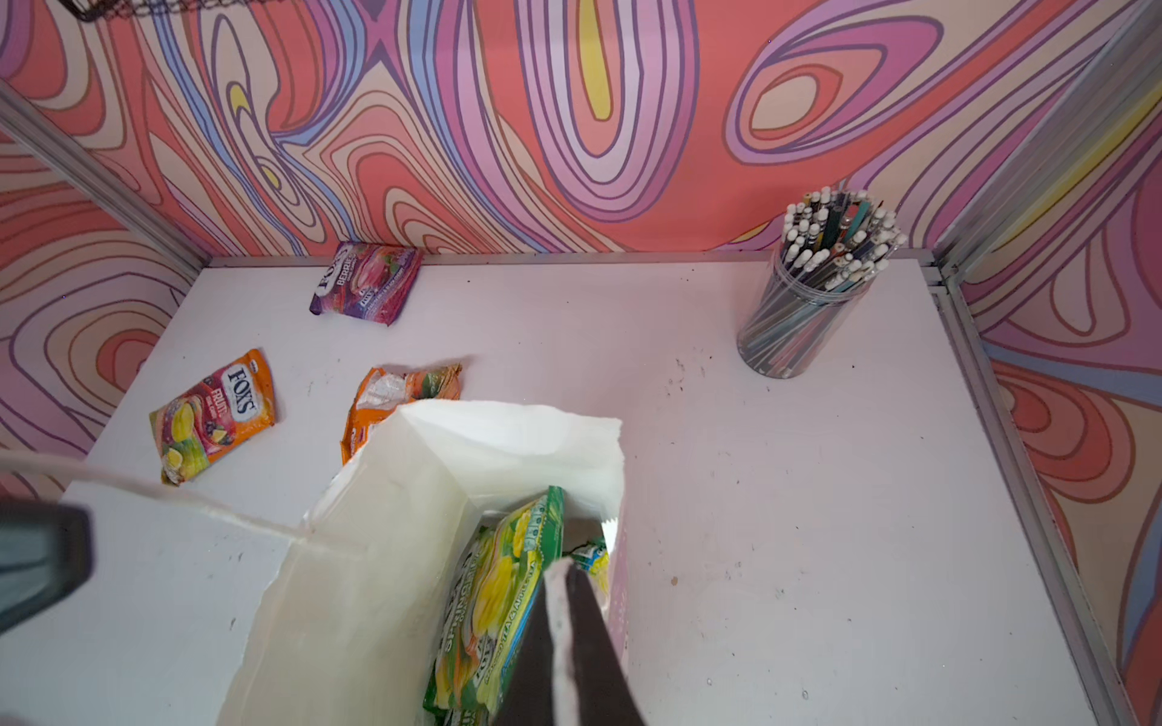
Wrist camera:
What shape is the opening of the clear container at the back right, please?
The opening of the clear container is round.
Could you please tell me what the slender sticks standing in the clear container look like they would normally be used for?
They look like pens or pencils, which are normally used for writing or drawing.
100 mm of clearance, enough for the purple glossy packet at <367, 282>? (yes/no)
No.
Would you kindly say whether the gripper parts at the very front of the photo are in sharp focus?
No, the gripper parts closest to the camera look blurry.
